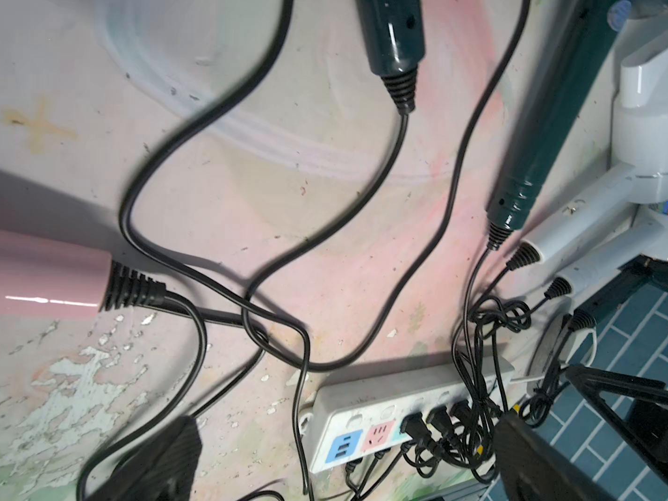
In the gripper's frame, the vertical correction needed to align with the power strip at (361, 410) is 17.4 centimeters down.
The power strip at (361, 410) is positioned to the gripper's right.
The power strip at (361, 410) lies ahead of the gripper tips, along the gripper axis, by 13.1 centimeters.
